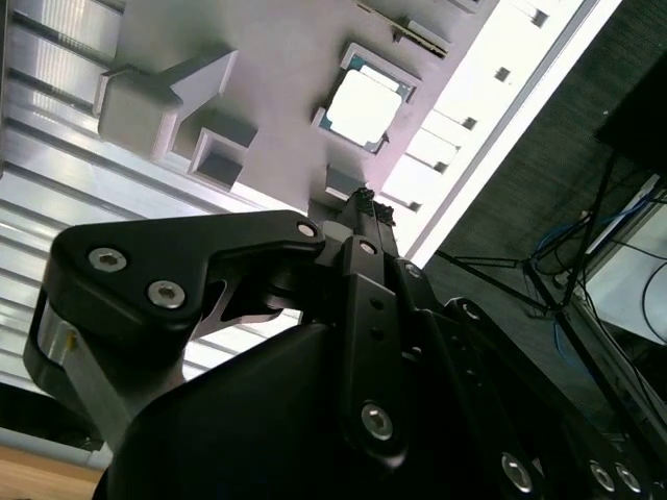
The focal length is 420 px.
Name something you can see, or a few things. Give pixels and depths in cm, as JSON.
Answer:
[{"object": "cpu", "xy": [364, 107], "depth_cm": 28.9}]

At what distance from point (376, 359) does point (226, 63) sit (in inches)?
10.35

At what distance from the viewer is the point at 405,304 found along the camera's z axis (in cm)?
11.0

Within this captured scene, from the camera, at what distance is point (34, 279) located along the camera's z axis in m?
0.404

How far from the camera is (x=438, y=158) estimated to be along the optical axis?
332 millimetres

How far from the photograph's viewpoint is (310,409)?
0.225 ft

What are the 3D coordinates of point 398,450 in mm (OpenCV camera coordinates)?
(10, 30, 62)

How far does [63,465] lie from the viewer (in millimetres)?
818

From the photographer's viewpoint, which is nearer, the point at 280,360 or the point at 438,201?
the point at 280,360

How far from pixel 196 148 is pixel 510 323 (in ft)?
4.892

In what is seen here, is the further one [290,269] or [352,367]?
[290,269]

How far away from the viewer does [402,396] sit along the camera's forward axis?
0.237 feet

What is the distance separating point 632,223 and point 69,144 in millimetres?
1329

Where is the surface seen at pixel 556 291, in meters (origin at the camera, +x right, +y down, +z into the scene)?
(0.756, 0.146, 1.385)

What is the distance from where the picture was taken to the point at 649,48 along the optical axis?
3.362 ft

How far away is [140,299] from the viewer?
0.070 metres

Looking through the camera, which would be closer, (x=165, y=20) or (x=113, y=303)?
(x=113, y=303)

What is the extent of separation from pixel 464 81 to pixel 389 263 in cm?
22.6
